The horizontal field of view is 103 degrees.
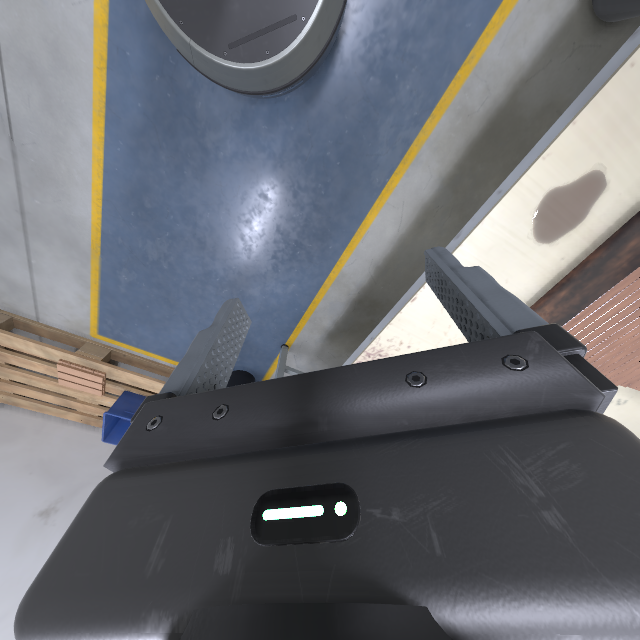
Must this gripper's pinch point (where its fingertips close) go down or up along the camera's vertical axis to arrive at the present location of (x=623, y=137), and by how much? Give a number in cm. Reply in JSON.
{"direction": "up", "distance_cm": 18.3}

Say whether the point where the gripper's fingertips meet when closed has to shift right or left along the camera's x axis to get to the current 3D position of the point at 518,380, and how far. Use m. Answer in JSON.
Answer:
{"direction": "right", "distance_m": 0.035}

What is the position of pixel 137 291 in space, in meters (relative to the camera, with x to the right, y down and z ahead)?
(-1.009, -0.158, 1.386)

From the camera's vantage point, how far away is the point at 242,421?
6.2cm

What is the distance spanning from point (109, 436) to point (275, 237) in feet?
6.010

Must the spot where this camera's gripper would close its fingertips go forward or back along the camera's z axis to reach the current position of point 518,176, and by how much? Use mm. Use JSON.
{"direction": "forward", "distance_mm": 157}

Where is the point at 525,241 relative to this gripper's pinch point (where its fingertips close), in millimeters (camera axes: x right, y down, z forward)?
(278, -90, 194)

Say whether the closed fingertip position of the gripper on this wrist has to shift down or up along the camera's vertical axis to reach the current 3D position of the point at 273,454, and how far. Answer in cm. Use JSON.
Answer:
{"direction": "down", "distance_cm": 4.7}

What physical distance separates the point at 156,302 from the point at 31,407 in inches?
55.43

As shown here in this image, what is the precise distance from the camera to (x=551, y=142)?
283mm

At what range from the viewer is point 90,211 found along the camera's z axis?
114.2 cm

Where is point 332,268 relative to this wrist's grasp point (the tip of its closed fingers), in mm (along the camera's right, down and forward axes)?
(59, -246, 1136)

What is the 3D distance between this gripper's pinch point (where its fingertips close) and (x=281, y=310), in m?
1.315

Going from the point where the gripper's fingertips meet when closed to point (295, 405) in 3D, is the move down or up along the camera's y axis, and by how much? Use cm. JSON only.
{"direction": "down", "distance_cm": 4.0}

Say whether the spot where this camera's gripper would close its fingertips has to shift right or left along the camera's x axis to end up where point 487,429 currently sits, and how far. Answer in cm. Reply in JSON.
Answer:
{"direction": "right", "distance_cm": 2.4}

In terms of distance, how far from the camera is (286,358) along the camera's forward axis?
4.982ft

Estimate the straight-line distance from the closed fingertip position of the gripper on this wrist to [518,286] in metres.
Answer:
0.383

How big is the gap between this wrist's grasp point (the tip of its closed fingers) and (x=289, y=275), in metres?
1.194

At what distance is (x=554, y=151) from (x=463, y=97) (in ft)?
2.920

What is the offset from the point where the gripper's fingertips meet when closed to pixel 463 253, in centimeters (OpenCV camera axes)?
(19.9, -7.6, 20.6)
